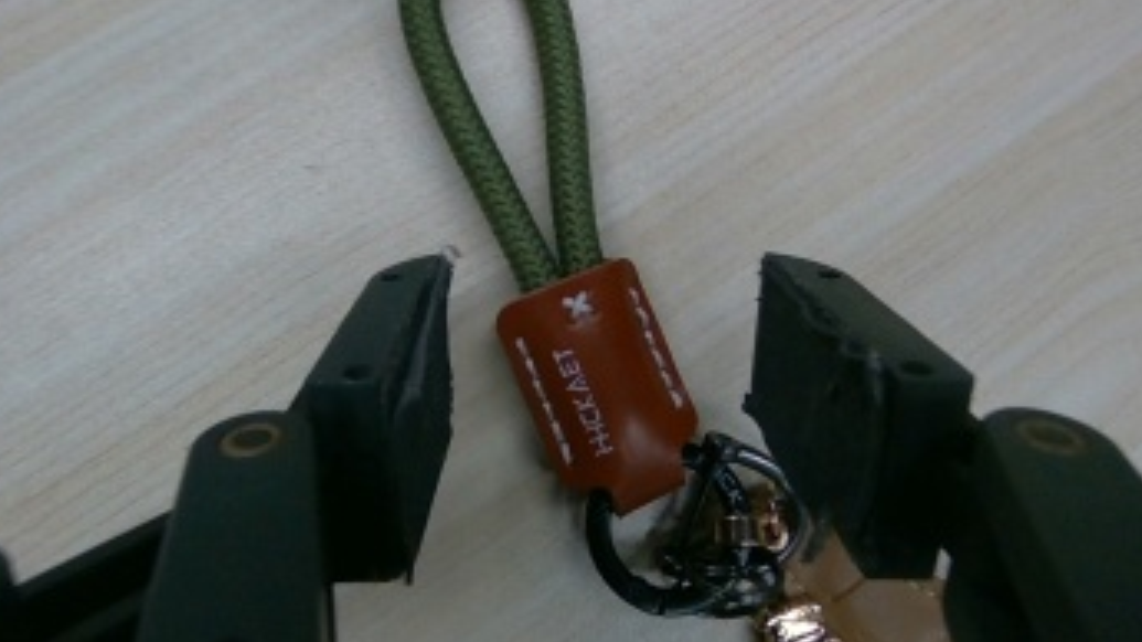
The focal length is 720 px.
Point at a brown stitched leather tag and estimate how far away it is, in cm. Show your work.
Location: (590, 385)
Edge pixels: (559, 284), (649, 501)
Apparent size = sqrt((649 - 559)**2 + (501 - 284)**2) = 235 px
Physical size ~ 3.9 cm
Depth = focal length * physical size / apparent size = 720 * 3.9 / 235 = 11.9 cm
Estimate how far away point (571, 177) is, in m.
0.13
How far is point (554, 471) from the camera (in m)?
0.13
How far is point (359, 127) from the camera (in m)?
0.13
